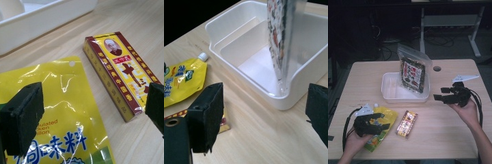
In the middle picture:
<question>i need the depth for the white tub near x=311, y=73
[1] 8 in
[2] 13 in</question>
<answer>[1]</answer>
<question>i need the depth for the surface at x=235, y=12
[1] 13 in
[2] 34 in
[3] 21 in
[4] 54 in</question>
<answer>[1]</answer>
<question>i need the depth for the surface at x=268, y=112
[1] 20 in
[2] 10 in</question>
<answer>[2]</answer>
<question>i need the depth for the surface at x=180, y=63
[1] 26 in
[2] 16 in</question>
<answer>[2]</answer>
